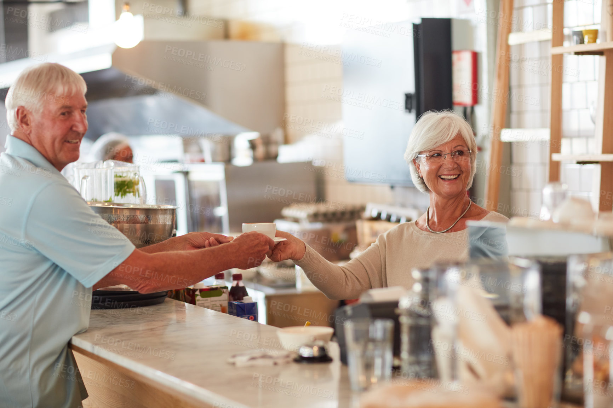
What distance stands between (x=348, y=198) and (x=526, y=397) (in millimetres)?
4439

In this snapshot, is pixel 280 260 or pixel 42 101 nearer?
pixel 42 101

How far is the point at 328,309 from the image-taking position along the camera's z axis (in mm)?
4613

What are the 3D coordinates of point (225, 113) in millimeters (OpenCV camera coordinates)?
(-752, -837, 6043)

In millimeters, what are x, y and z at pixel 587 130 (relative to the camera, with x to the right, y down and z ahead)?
(1585, -414, 3680)

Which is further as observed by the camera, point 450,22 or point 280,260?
point 450,22

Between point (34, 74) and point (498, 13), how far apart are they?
2.98 m

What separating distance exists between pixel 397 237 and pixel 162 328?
42.7 inches

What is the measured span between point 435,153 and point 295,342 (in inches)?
47.6

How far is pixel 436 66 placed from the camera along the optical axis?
164 inches

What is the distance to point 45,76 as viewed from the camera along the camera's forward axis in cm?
210

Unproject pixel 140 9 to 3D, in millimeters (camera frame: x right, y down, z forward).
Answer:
(-1733, -2029, 6809)

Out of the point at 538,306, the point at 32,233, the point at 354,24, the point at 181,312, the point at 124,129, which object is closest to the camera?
the point at 538,306

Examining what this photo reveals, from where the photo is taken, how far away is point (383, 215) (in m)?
4.58

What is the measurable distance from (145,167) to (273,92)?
4.64ft

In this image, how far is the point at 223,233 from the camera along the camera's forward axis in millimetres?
5551

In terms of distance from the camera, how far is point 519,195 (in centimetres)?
410

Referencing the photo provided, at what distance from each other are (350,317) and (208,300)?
126cm

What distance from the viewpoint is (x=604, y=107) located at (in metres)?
3.06

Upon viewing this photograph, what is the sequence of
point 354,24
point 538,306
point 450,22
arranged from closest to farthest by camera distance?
1. point 538,306
2. point 450,22
3. point 354,24

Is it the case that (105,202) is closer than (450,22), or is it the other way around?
(105,202)

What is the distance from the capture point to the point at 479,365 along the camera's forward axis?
1.15m

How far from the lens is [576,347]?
4.20 ft
